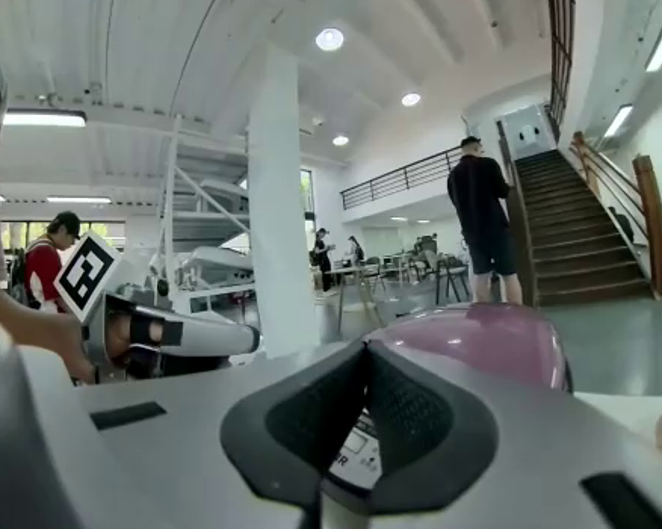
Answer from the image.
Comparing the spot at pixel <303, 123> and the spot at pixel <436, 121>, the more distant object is the spot at pixel <303, 123>.
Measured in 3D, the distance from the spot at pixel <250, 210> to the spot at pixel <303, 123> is 22.3 feet.
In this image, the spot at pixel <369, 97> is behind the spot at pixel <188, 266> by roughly 14.7 feet.
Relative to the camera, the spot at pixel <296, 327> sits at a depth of 4.2 feet.
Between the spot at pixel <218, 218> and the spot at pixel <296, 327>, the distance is 2.5 feet.
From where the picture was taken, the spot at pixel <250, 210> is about 4.3 feet away.
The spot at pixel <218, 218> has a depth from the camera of 4.2 feet.
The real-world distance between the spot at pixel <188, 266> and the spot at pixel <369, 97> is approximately 23.3 feet.
